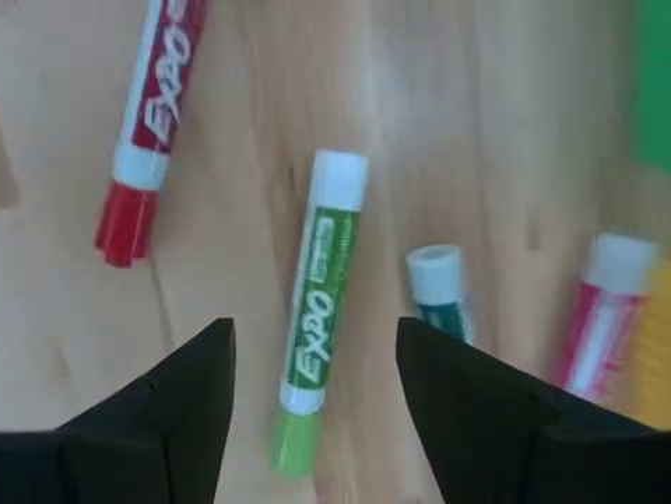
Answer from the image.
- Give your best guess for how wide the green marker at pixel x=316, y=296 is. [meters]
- 0.016 m.
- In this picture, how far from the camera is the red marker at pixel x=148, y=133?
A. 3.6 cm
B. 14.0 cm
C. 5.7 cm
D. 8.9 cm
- B. 14.0 cm
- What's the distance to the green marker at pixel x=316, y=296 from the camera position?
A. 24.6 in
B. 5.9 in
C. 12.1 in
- B. 5.9 in
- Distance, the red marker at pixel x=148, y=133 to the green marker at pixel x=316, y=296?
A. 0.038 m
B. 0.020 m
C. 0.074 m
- C. 0.074 m
